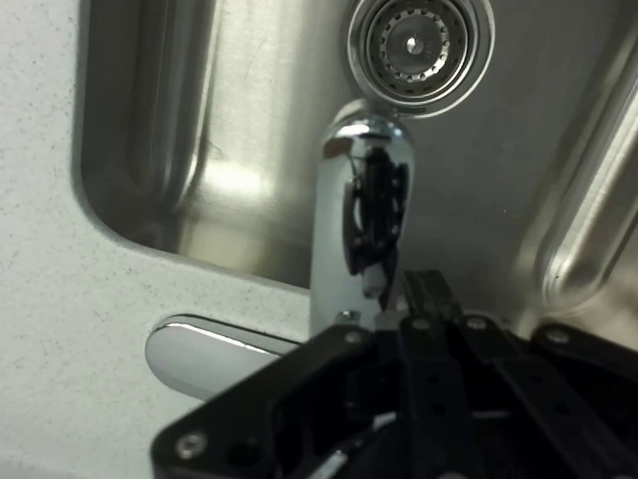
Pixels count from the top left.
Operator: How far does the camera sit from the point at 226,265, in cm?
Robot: 35.2 cm
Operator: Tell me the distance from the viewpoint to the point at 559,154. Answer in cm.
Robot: 40.9 cm
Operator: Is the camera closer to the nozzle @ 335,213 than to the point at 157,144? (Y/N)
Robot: Y
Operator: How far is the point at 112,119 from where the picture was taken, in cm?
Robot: 34.0 cm
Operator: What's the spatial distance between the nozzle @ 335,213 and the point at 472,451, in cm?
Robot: 7.4 cm
